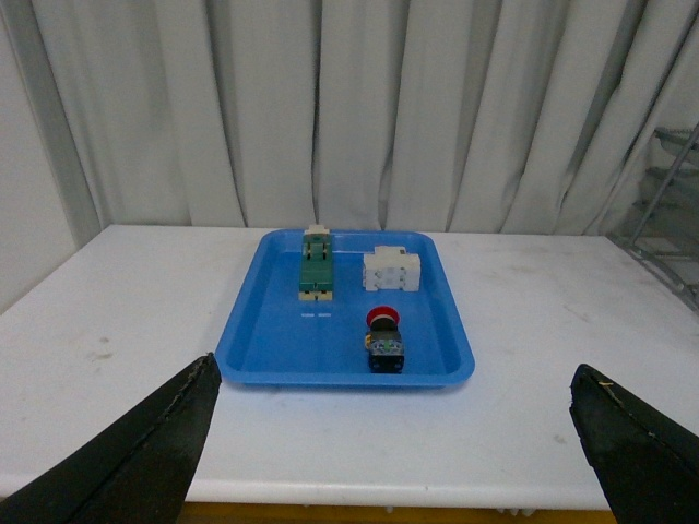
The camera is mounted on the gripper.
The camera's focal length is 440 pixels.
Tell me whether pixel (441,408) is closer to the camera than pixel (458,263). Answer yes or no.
Yes
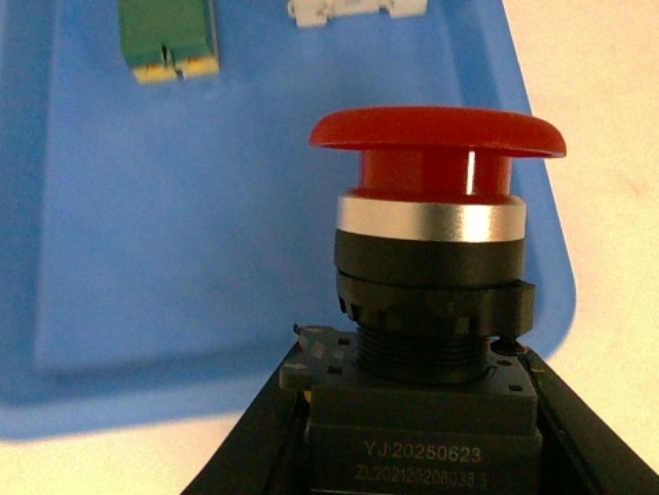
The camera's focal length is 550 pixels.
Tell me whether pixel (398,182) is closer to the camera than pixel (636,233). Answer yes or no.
Yes
